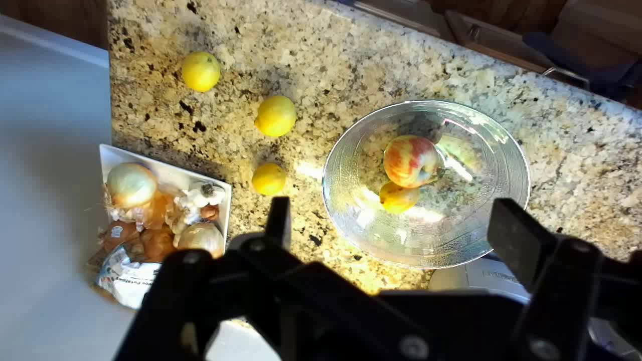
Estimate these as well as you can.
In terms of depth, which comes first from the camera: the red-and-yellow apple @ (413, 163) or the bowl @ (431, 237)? The red-and-yellow apple
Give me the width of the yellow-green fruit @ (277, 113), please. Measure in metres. 0.06 m
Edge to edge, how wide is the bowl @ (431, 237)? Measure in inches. 12 in
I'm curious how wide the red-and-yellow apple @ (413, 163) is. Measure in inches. 3 in
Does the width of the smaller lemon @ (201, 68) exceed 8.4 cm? No
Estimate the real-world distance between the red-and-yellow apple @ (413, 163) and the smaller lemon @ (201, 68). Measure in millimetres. 352 mm
